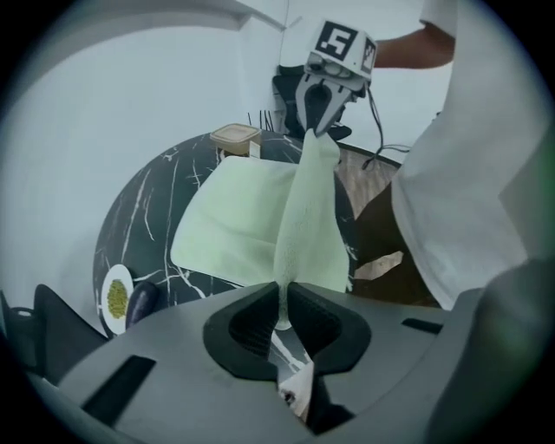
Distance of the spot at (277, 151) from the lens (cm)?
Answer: About 36.3 centimetres.
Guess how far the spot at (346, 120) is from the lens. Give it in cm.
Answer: 130.7 centimetres.
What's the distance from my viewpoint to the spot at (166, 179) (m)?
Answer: Looks like 0.321 metres.
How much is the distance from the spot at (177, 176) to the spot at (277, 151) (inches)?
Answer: ~12.2 inches
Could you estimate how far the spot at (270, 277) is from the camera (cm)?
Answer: I'd say 18.6 centimetres.
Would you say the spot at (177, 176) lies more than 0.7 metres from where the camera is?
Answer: no
